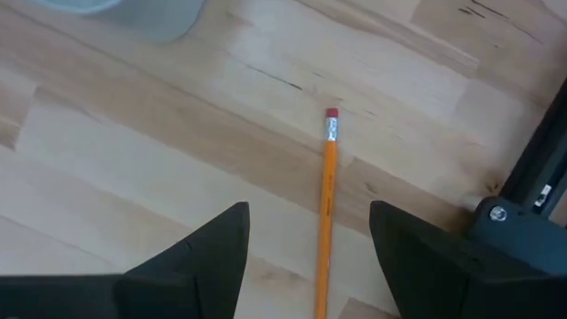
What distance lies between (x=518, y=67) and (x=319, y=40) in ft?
0.411

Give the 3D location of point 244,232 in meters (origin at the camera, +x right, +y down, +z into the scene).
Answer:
(-0.013, 0.024, 0.096)

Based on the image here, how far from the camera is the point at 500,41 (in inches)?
7.16

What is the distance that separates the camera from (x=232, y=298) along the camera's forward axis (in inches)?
3.31

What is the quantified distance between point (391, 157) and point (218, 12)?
0.450ft

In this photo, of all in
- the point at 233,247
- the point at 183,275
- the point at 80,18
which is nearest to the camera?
the point at 183,275

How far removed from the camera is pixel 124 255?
19.3cm

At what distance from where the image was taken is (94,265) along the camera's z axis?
0.193 m

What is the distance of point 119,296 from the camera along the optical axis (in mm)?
36

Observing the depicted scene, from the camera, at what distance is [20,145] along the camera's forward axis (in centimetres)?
18.0

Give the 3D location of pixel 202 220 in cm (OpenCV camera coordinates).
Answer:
(-5.2, 3.9, 19.1)

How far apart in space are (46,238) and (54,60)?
0.113 metres

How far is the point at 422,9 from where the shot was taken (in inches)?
7.01

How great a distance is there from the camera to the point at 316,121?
185 millimetres

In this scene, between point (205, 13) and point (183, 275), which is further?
point (205, 13)

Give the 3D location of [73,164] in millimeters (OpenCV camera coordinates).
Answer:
(-131, 3, 183)

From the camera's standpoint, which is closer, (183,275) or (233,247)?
(183,275)

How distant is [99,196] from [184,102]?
0.268 feet

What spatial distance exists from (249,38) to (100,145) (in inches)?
4.45

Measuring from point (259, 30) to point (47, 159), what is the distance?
0.503ft

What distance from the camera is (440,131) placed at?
0.188 meters

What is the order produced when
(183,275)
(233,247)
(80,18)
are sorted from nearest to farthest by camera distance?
(183,275), (233,247), (80,18)

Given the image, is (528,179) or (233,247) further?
(528,179)
